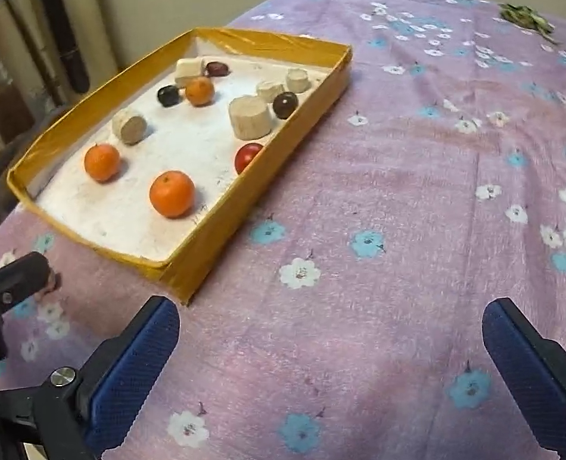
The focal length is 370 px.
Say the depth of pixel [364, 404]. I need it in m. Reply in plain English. The depth of pixel [364, 404] is 0.169 m.
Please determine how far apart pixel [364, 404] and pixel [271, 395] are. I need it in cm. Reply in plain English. The distance of pixel [364, 404] from pixel [271, 395] is about 4.8 cm.
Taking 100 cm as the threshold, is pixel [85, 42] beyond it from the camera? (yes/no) Yes
